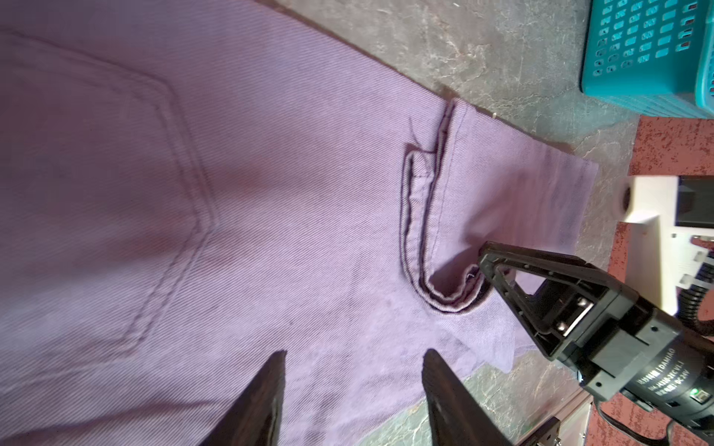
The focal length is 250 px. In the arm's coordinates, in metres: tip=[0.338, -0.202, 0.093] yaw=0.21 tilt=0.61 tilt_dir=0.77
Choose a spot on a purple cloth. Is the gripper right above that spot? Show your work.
Purple cloth: at (229, 177)
Where the gripper would land: (293, 293)
Error right in the image ≈ -0.030 m
Error up in the image ≈ 0.067 m
Image right, in the arm's axes = (cos(yaw), sin(yaw)) = (cos(0.21), sin(0.21)) = (0.978, 0.208)
Image up, in the arm's axes = (-sin(yaw), cos(yaw)) = (-0.208, 0.978)
Move = error right · image right + error up · image up = -0.030 · (0.978, 0.208) + 0.067 · (-0.208, 0.978) = (-0.043, 0.059) m
Goal = tip + move = (0.338, -0.202) + (-0.043, 0.059) = (0.295, -0.143) m
Length of the move = √((-0.043)² + 0.059²) = 0.073 m
Lined up (within 0.02 m)? 0.073 ≥ 0.02, so no
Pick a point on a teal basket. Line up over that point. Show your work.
Teal basket: at (648, 65)
Where the gripper would land: (293, 293)
Error right in the image ≈ 0.372 m
Error up in the image ≈ 0.175 m
Image right, in the arm's axes = (cos(yaw), sin(yaw)) = (cos(0.21), sin(0.21)) = (0.978, 0.208)
Image up, in the arm's axes = (-sin(yaw), cos(yaw)) = (-0.208, 0.978)
Move = error right · image right + error up · image up = 0.372 · (0.978, 0.208) + 0.175 · (-0.208, 0.978) = (0.327, 0.249) m
Goal = tip + move = (0.338, -0.202) + (0.327, 0.249) = (0.665, 0.047) m
Length of the move = √(0.327² + 0.249²) = 0.411 m
Lined up before the move (within 0.02 m)? 0.411 ≥ 0.02, so no
